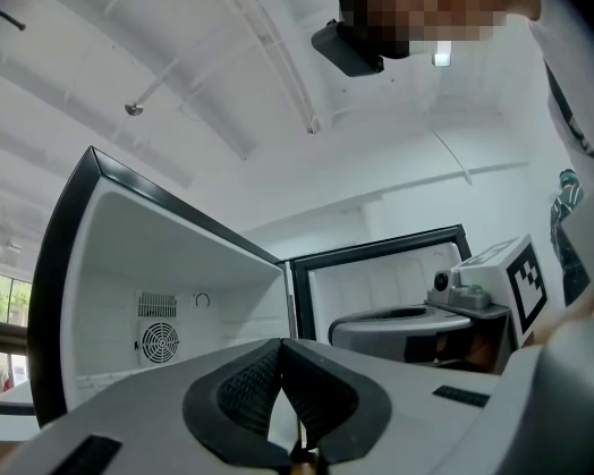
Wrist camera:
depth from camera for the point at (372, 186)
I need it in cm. Approximately 227.4 cm
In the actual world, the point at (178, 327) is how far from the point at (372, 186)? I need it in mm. Approximately 2533 mm
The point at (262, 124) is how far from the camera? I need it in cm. Approximately 268.9 cm
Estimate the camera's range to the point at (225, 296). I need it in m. Approximately 0.443 m
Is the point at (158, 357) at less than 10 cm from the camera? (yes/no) No
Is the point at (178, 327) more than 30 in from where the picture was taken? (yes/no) No
